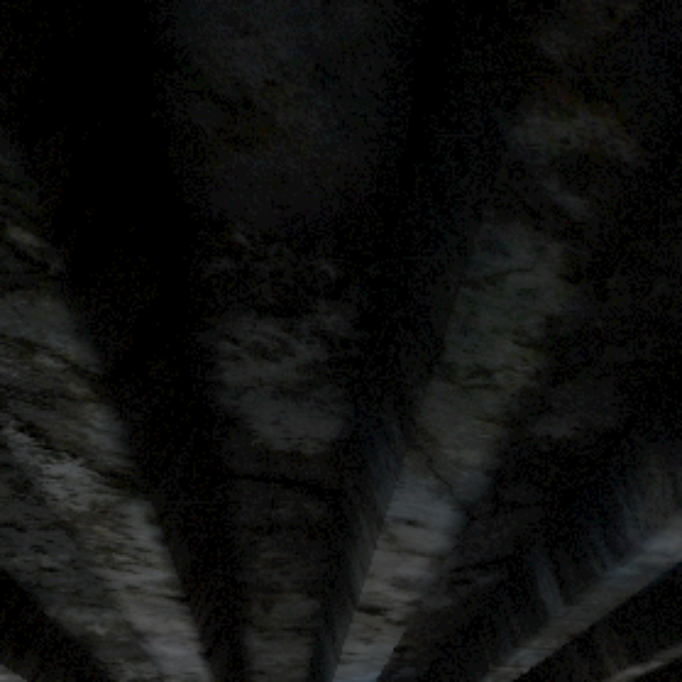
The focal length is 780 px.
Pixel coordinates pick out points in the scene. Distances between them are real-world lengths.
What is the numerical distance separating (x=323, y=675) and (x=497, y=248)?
2410 mm

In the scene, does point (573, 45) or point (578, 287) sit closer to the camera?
point (573, 45)

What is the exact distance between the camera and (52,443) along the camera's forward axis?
43.3 inches

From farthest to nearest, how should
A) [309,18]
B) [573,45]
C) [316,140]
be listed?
[316,140] > [309,18] > [573,45]

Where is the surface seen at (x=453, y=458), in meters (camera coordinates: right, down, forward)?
(0.17, 0.18, 1.13)

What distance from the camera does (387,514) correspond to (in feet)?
4.32

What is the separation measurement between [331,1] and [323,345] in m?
0.55

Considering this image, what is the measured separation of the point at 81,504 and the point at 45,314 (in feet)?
1.68

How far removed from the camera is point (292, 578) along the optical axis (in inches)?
84.3

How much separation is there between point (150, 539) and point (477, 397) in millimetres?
708

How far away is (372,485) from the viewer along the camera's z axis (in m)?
1.36

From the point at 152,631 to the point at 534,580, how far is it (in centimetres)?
97

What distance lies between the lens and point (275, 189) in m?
0.93

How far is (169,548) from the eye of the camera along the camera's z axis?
146 centimetres

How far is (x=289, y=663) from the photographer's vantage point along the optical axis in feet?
10.1

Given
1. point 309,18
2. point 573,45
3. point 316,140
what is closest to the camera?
point 573,45

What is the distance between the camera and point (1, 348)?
2.99 ft

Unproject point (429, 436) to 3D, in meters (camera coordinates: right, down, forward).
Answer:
(0.13, 0.14, 1.08)

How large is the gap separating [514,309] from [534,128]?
0.24 meters

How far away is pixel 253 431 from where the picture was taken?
1.42 m

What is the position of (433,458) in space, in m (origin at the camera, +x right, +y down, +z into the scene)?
(0.14, 0.18, 1.13)
